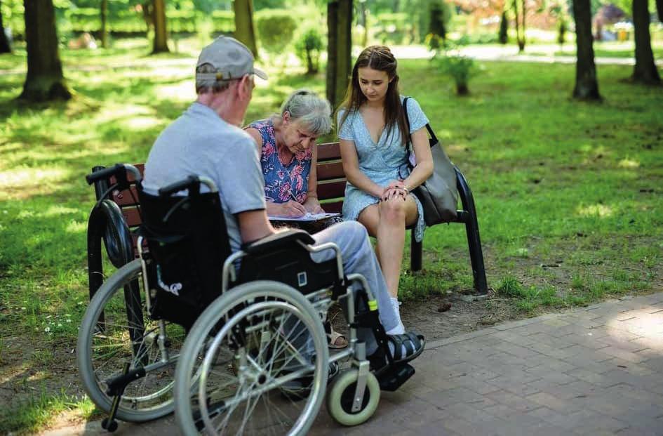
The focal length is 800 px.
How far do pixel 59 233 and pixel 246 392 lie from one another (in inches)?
170

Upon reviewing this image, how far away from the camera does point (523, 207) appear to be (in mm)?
7664

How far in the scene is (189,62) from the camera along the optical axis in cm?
2386

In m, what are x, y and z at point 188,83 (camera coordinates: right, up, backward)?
(-3.23, 3.04, -18.09)

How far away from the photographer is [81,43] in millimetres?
37375

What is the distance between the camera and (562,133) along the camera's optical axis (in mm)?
11789

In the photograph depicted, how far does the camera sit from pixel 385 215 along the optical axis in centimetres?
452

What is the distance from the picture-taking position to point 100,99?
15.0 meters

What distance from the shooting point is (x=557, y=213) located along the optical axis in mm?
7402

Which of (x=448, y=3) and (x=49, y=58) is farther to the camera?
(x=448, y=3)

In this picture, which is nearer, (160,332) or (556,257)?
(160,332)

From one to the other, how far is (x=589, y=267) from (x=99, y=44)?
35.6m

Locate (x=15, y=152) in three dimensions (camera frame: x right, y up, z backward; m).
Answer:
(-4.20, 0.87, -10.63)

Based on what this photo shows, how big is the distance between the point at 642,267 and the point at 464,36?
41.0 ft

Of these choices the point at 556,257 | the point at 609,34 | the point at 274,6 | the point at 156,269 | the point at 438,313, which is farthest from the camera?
the point at 609,34

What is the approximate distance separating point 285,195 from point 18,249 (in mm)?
2921

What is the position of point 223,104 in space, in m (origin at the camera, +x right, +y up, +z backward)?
(-0.44, 0.46, -3.26)

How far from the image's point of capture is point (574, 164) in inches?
383

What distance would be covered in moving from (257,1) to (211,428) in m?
32.5

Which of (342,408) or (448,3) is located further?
(448,3)

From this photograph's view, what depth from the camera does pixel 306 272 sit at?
331 centimetres

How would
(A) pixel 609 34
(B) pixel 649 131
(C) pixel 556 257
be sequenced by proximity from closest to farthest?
(C) pixel 556 257
(B) pixel 649 131
(A) pixel 609 34

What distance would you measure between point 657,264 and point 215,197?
3.93 meters
